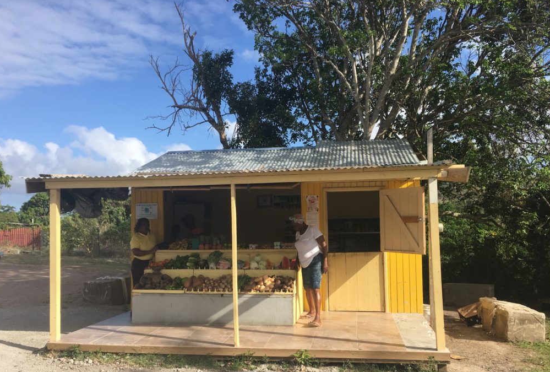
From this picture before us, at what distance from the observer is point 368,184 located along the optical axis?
8005 mm

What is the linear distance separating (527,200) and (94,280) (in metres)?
11.1

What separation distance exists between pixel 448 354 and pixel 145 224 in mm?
5291

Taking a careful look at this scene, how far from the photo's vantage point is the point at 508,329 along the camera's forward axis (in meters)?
7.37

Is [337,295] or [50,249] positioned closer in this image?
[50,249]

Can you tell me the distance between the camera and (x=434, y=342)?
610cm

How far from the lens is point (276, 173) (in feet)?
20.1

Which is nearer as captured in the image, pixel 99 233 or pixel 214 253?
pixel 214 253

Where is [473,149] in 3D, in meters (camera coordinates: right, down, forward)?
(5.85, -1.09, 13.00)

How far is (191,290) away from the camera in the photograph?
7389 mm

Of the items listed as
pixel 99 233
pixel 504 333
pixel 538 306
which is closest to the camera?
pixel 504 333

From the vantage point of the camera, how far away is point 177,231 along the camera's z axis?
9.91 metres

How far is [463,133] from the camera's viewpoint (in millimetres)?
13588

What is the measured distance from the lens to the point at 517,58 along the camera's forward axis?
12.3 m

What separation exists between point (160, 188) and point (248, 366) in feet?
11.8

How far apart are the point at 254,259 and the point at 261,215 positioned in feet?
12.0

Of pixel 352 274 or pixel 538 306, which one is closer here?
pixel 352 274

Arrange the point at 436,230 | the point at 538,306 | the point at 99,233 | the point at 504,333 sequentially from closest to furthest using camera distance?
1. the point at 436,230
2. the point at 504,333
3. the point at 538,306
4. the point at 99,233

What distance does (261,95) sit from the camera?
18.2 meters

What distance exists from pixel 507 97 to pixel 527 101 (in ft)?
3.58

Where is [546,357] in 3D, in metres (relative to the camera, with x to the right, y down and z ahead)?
(4.03, 2.54, 6.57)

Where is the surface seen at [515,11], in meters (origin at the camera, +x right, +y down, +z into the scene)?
(6.83, -4.95, 12.53)

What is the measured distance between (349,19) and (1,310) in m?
13.4
